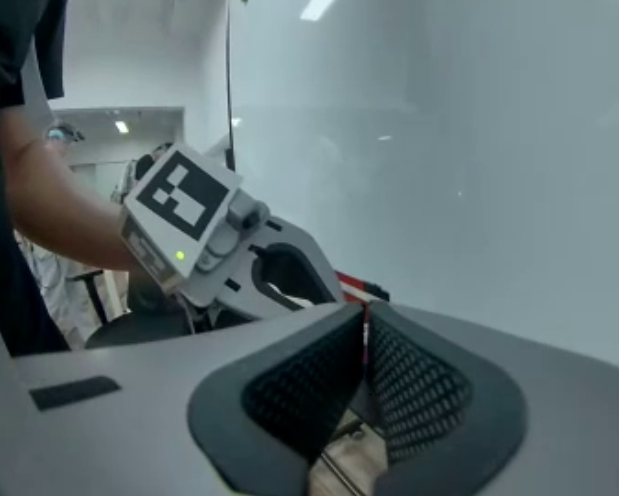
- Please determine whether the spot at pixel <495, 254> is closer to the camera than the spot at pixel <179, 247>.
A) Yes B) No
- A
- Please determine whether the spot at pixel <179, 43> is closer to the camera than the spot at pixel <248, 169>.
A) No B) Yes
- A
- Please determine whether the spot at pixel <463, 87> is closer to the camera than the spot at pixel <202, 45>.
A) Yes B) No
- A
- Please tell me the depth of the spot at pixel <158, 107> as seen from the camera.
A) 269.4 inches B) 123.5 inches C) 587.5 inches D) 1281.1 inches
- B
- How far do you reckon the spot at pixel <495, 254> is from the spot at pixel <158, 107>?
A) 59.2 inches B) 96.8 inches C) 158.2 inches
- C
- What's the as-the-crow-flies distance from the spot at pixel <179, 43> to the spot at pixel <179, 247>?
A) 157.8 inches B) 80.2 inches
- A
